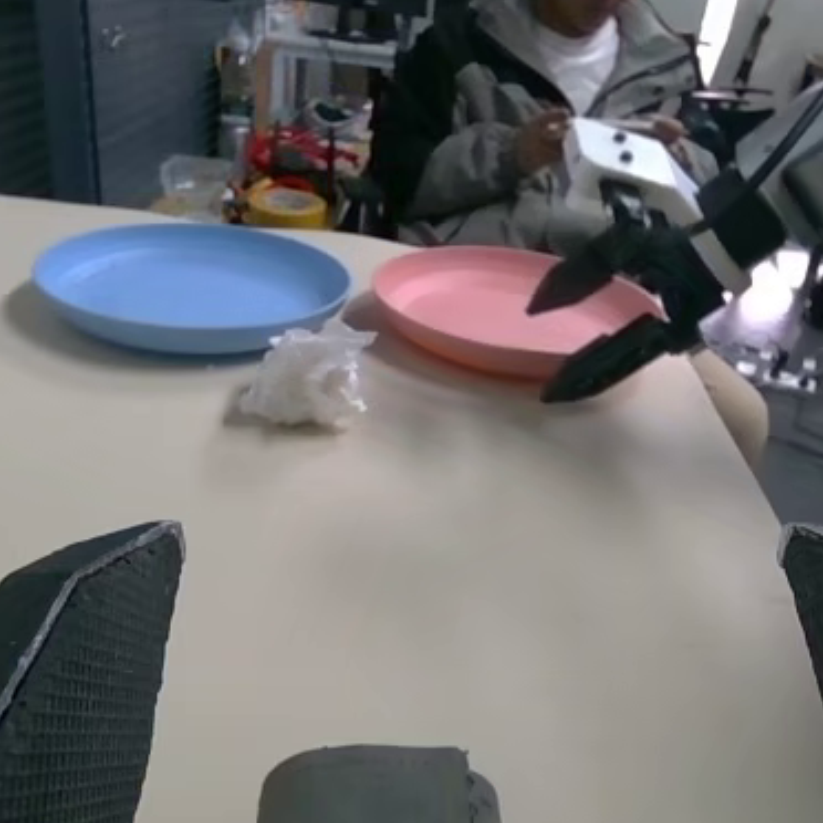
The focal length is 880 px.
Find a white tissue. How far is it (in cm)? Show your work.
Pixel: (306, 381)
Opposite edges: (300, 422), (309, 332)
Apparent span = √((309 − 300)² + (422 − 332)²) = 90 px
Actual span ≈ 4.4 cm
Depth = focal length × actual span / apparent span = 880 × 4.4 / 90 = 43.0 cm
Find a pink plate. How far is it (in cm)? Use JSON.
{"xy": [454, 299], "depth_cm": 60.1}
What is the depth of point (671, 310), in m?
0.437
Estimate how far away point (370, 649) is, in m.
0.298
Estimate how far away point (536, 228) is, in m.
1.295
